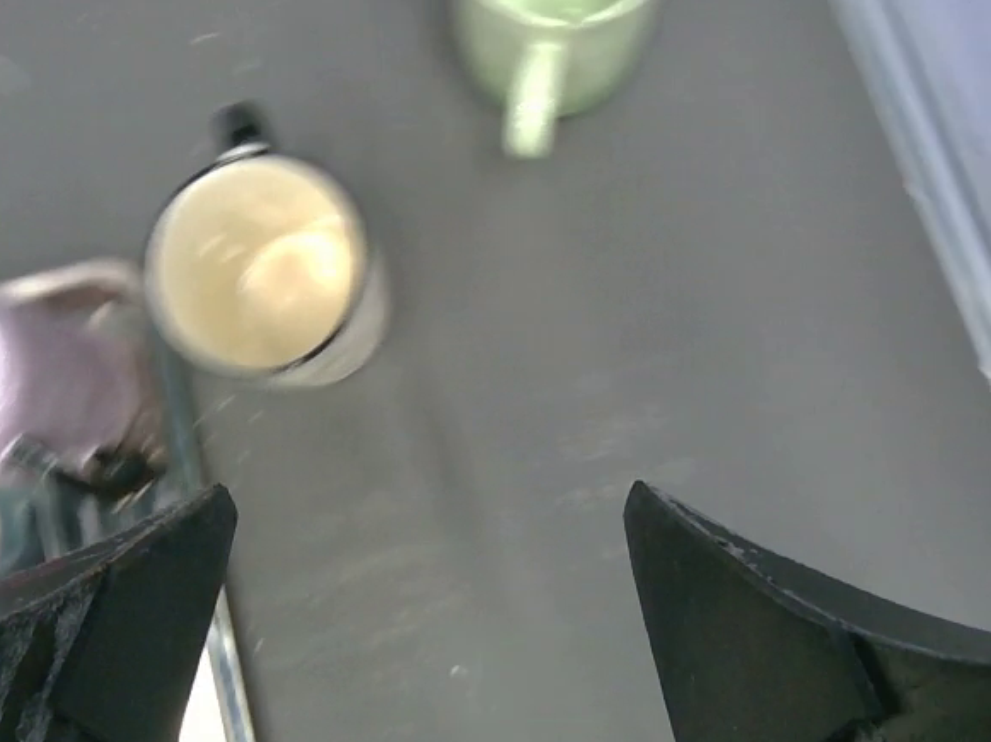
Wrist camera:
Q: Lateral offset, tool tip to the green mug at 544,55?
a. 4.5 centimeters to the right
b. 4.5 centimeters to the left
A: a
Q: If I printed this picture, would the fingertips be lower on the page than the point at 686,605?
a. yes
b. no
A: b
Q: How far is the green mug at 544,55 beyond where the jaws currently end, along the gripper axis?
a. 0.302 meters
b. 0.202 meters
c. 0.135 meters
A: b
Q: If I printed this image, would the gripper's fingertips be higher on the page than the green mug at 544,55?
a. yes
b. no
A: b
